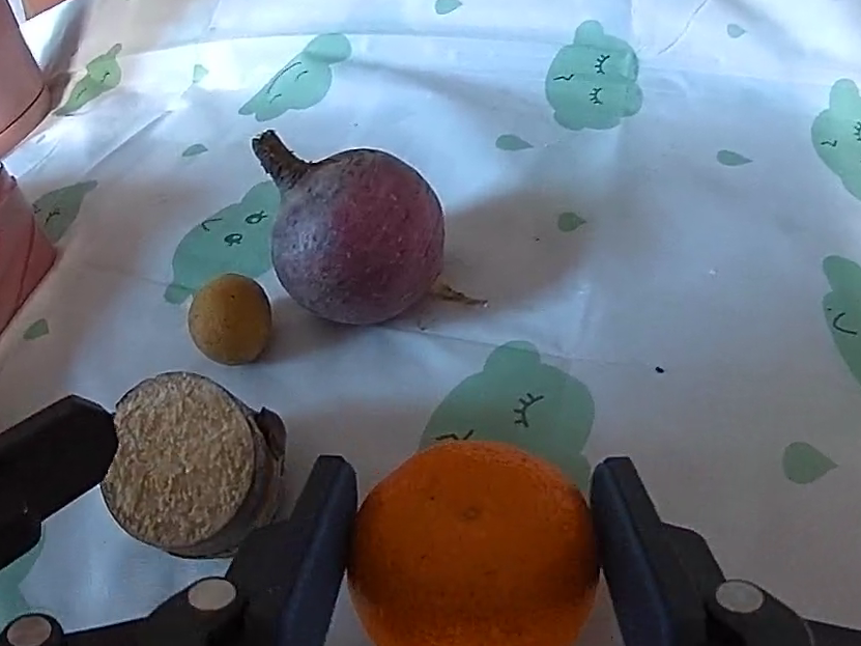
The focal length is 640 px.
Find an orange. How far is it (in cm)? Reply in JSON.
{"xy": [476, 565], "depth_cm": 9.6}
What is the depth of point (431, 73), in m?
0.28
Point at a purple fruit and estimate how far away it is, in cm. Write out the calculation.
Location: (361, 224)
Edge pixels: (326, 319), (356, 149)
Apparent size = √((356 - 326)² + (319 - 149)²) = 173 px
True size ≈ 4.6 cm
Depth = focal length · true size / apparent size = 640 · 4.6 / 173 = 17.0 cm
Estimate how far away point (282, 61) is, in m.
0.31
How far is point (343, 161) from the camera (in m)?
0.17
